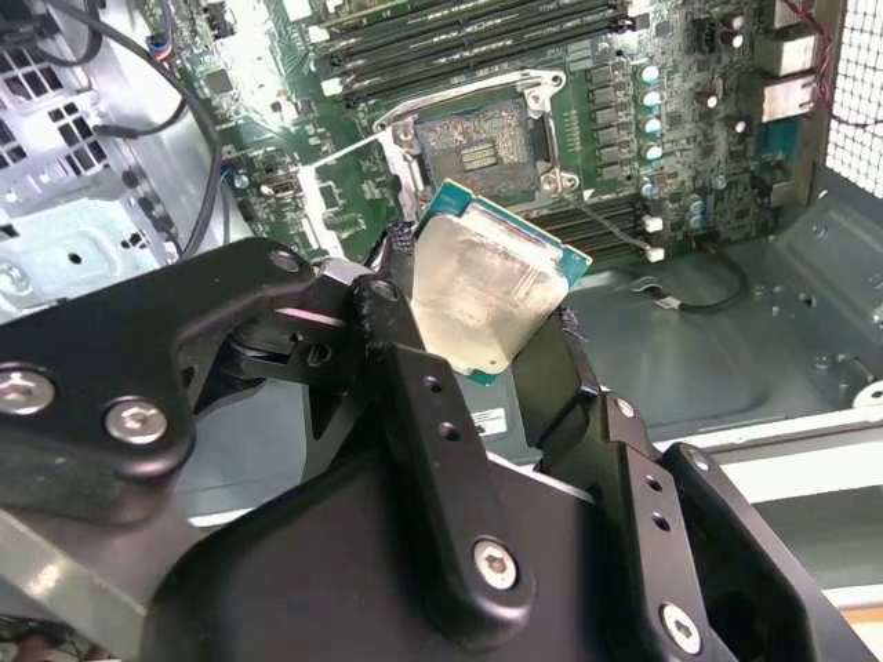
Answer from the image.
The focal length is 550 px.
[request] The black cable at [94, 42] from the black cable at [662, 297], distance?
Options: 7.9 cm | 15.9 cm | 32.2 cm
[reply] 32.2 cm
